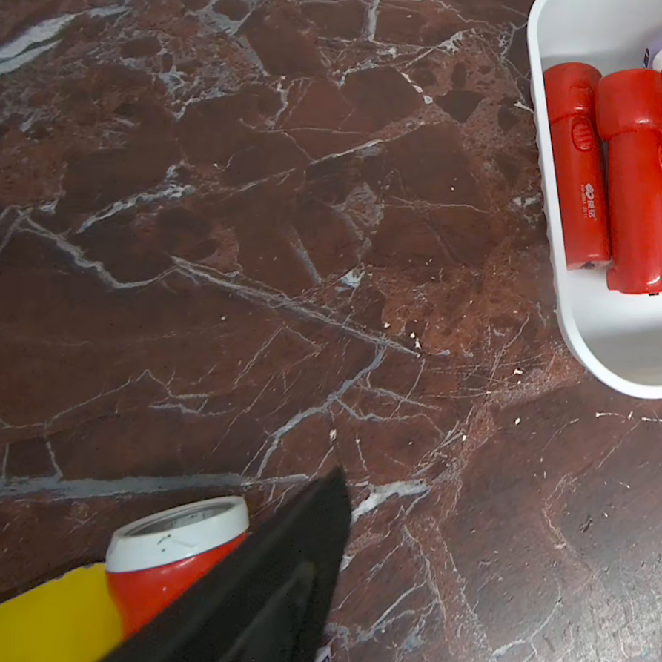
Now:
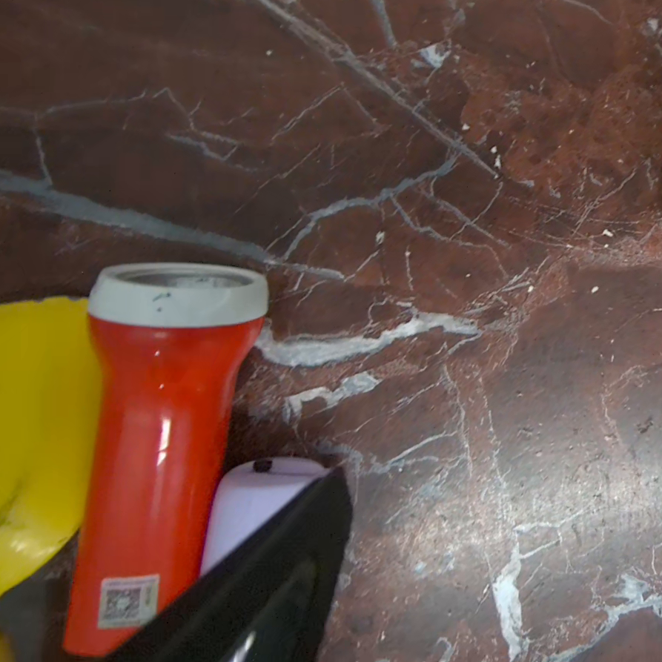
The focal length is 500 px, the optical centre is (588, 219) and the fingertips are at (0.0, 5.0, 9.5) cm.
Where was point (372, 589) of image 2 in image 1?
out of view
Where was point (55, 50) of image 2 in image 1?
[57, 369]
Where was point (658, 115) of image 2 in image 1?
[537, 267]
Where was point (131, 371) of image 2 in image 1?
[144, 610]
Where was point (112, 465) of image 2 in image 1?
out of view
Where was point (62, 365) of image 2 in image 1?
[85, 623]
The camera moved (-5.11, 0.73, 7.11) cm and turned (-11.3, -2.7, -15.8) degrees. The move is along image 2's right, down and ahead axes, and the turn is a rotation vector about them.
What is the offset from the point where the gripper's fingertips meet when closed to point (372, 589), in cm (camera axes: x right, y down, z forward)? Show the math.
Same point in image 1: out of view, so can't triangulate
Depth ≈ 20.6 cm
Right of the camera ≈ -8.9 cm
Down from the camera ≈ 14.3 cm
From the fingertips = (right, down, depth) − fingertips = (-8.9, 14.3, 20.6) − (0.0, 5.0, 9.5) = (-8.9, 9.3, 11.1) cm
Between the fingers? no
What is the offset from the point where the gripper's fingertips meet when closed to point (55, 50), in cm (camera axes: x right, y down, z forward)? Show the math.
Same point in image 1: (57, 369)
Lens distortion: small, but non-square pixels can throw off triangulation
Depth ≈ 18.9 cm
Right of the camera ≈ -20.2 cm
Down from the camera ≈ -6.0 cm
From the fingertips = (right, down, depth) − fingertips = (-20.2, -6.0, 18.9) − (0.0, 5.0, 9.5) = (-20.2, -11.0, 9.4) cm
Between the fingers? no
